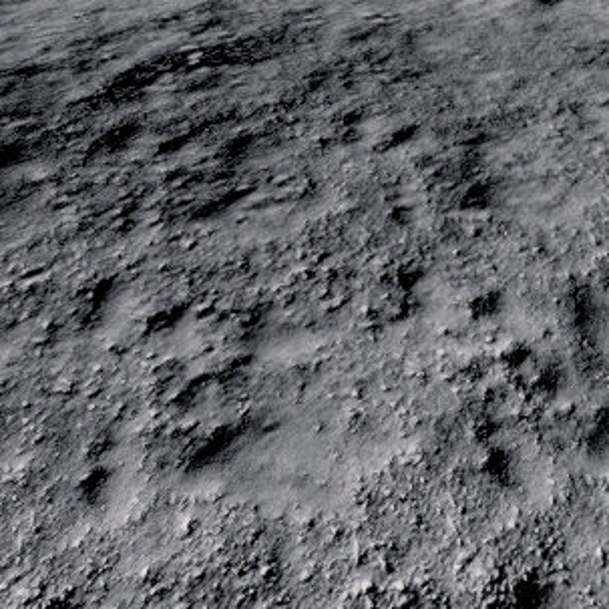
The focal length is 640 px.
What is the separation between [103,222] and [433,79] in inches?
292

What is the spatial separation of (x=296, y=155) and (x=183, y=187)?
6.81ft

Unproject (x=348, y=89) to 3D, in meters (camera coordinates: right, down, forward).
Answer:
(0.82, -4.29, 12.59)

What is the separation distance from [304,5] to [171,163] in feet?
24.9

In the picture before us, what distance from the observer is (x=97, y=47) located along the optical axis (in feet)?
44.4

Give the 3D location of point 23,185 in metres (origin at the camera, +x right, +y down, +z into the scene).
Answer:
(-4.67, -1.96, 9.94)

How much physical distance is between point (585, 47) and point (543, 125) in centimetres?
374

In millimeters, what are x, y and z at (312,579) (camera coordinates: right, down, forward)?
(12, 2428, 6179)

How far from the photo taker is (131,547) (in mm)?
6217

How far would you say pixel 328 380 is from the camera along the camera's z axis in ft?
25.4

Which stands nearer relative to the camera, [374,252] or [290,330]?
[290,330]

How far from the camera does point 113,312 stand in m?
8.23

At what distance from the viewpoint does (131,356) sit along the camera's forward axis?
25.5 feet

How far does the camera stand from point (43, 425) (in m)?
7.03

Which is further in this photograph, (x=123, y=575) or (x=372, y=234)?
(x=372, y=234)

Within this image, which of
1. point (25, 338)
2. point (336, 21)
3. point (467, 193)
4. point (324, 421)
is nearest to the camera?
point (324, 421)

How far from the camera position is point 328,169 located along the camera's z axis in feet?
35.0

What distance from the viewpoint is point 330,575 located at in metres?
6.22

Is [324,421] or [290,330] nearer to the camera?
[324,421]

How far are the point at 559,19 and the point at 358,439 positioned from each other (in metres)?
12.6

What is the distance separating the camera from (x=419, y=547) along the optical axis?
6.47m

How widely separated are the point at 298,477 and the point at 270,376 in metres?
1.29

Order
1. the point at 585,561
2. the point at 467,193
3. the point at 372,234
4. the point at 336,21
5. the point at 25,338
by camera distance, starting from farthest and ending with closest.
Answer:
1. the point at 336,21
2. the point at 467,193
3. the point at 372,234
4. the point at 25,338
5. the point at 585,561
